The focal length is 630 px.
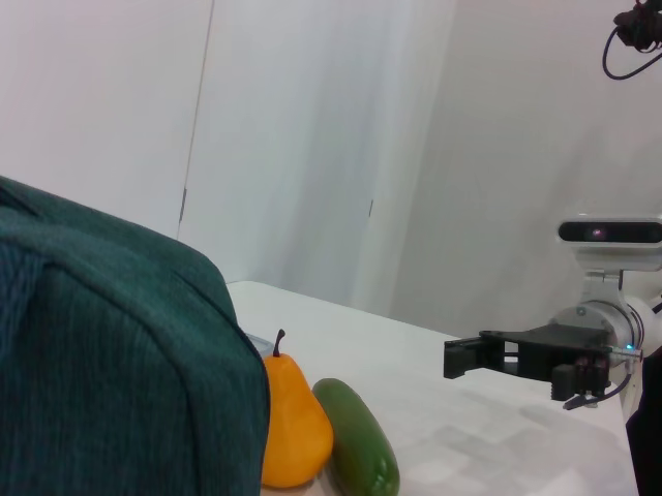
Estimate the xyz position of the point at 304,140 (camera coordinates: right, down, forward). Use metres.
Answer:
(-0.033, -0.187, 1.056)

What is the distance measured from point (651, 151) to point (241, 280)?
110.4 centimetres

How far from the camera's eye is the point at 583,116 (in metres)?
1.576

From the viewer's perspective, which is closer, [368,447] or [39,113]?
[368,447]

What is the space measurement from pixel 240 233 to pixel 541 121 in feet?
3.240

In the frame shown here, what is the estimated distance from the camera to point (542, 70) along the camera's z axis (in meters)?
1.601

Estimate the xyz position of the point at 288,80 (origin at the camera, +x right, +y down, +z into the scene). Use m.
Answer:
(-0.055, -0.260, 0.958)

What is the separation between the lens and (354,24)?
3.660ft

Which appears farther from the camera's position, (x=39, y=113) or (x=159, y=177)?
(x=159, y=177)

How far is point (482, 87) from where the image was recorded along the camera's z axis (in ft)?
5.377

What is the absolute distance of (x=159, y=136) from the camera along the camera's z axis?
73.1cm

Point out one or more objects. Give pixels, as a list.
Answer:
- bag (103,362)

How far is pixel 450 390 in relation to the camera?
27.20 inches

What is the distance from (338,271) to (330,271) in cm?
4.5

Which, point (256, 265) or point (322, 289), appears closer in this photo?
point (256, 265)

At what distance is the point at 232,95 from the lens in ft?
2.749

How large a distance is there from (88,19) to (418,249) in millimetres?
1209

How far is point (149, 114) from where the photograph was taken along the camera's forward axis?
27.84 inches
